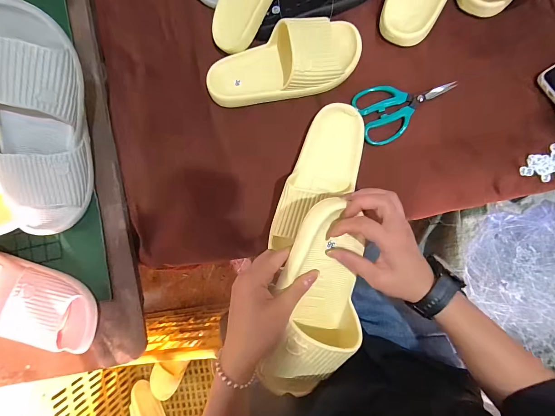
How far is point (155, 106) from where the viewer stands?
1.617 ft

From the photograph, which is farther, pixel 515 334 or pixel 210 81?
pixel 515 334

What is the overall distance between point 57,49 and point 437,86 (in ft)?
1.809

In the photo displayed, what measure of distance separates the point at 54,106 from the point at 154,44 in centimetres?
20.5

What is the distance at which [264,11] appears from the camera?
0.448 meters

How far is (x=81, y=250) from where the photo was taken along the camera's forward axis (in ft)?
1.634

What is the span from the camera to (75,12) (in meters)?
0.524

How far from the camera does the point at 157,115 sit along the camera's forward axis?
490 mm

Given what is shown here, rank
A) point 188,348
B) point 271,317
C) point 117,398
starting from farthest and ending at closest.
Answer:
point 117,398 → point 188,348 → point 271,317

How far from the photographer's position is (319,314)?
35.0 cm

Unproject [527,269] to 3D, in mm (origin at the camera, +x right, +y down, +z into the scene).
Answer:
(640, 159, 750)

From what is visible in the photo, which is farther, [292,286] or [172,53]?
[172,53]

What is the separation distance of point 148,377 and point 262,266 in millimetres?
955

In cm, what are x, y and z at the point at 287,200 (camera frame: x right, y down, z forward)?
(1.5, -1.1, 41.8)

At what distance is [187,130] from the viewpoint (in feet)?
1.590

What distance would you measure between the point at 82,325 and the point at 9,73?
0.365 meters

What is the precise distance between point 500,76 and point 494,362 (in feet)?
1.303

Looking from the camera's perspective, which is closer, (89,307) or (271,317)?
(271,317)

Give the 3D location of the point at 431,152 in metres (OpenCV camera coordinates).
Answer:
(0.246, -0.089, 0.468)

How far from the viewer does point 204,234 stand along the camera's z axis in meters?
0.484

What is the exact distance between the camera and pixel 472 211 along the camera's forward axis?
2.192 feet

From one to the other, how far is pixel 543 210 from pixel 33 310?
3.354 feet

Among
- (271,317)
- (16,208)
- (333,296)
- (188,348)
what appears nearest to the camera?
(271,317)
